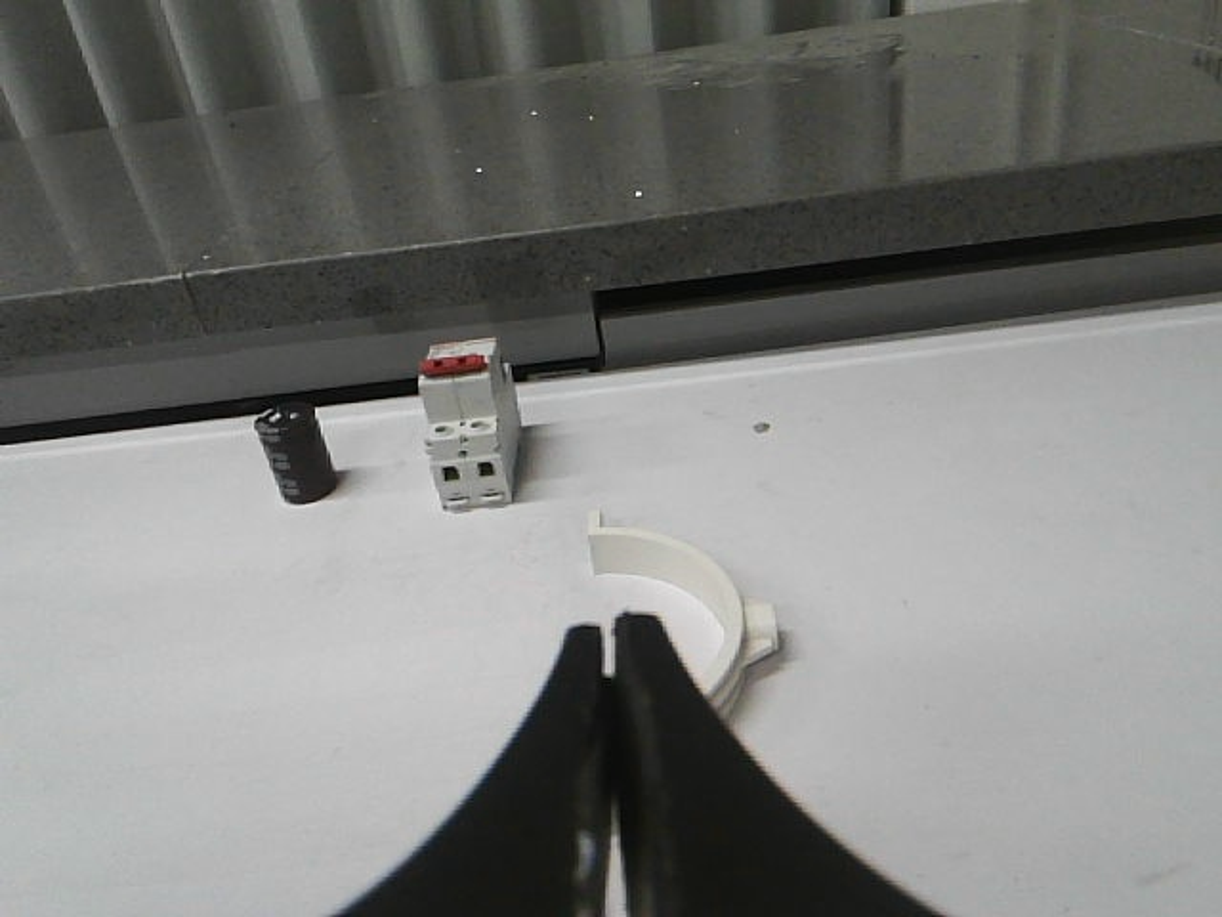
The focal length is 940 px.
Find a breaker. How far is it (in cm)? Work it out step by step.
Position in the image: (468, 396)
Opposite edges: (461, 343), (482, 504)
Apparent size = sqrt((482 - 461)^2 + (504 - 343)^2) = 162 px
Physical size ≈ 8.1 cm
Depth = focal length * physical size / apparent size = 940 * 8.1 / 162 = 47.0 cm
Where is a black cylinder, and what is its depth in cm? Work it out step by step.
Position in the image: (291, 434)
Opposite edges: (279, 405), (315, 499)
Apparent size = sqrt((315 - 279)^2 + (499 - 405)^2) = 101 px
Physical size ≈ 5.2 cm
Depth = focal length * physical size / apparent size = 940 * 5.2 / 101 = 48.4 cm
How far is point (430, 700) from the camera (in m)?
0.359
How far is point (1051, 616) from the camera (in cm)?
35.3
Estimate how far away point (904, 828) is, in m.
0.285
